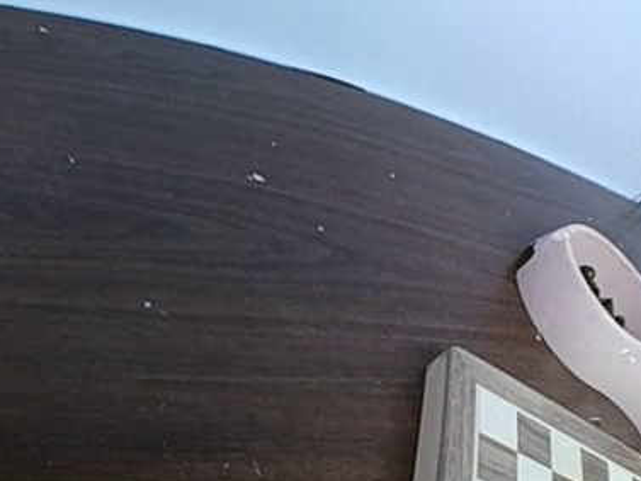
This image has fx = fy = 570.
Now determine: the surface at [16, 247] or the surface at [82, 417], which is farther from the camera?
A) the surface at [82, 417] B) the surface at [16, 247]
Answer: B
Now determine: the surface at [459, 291] or the surface at [19, 398], which is farther from the camera?
A) the surface at [19, 398] B) the surface at [459, 291]
Answer: B
Now determine: the surface at [541, 55] or the surface at [208, 73], which is farther from the camera?
A) the surface at [208, 73] B) the surface at [541, 55]
Answer: B
Give me the depth of the surface at [12, 104].
A) 150.7 centimetres B) 70.1 centimetres C) 15.2 centimetres D) 32.6 centimetres
Answer: D
How far is it from the surface at [16, 247] over to the surface at [19, 398]?
A) 8.5 centimetres B) 14.0 centimetres C) 23.2 centimetres D) 38.4 centimetres
Answer: A
